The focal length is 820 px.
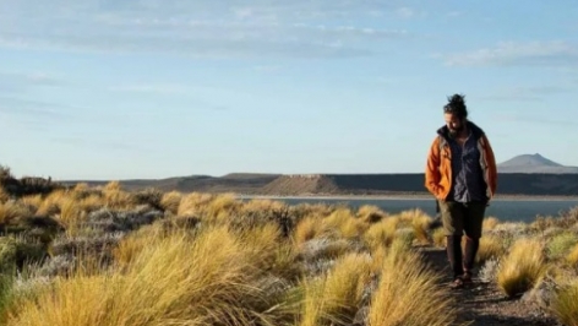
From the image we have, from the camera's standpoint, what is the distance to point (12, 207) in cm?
1827

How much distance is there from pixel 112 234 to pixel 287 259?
551 cm

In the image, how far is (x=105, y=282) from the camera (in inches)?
199

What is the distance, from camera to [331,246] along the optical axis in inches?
511

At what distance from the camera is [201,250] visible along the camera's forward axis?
648cm

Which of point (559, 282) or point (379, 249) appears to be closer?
point (559, 282)

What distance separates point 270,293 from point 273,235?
406 cm

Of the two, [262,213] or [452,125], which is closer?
[452,125]

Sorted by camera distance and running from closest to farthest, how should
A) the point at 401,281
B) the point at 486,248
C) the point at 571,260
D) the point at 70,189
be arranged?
1. the point at 401,281
2. the point at 571,260
3. the point at 486,248
4. the point at 70,189

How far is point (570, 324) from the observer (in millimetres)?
7566

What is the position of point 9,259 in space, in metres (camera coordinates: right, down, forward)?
(-3.49, 1.20, 10.08)

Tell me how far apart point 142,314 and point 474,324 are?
4342 mm

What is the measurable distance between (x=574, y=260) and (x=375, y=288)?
451cm

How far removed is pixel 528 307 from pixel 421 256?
3.97 m

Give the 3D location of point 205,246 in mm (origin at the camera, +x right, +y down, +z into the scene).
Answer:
(-680, 679, 6617)

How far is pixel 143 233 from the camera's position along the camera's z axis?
1181 cm

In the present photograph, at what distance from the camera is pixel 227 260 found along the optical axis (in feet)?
21.3

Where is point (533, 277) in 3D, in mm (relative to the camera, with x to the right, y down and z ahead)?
(2888, 1356, 9930)

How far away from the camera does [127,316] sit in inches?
174

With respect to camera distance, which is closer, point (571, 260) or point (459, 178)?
point (459, 178)

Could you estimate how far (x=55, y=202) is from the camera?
22.1 metres

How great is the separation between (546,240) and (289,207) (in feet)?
26.9

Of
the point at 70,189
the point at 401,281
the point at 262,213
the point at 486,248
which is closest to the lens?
the point at 401,281
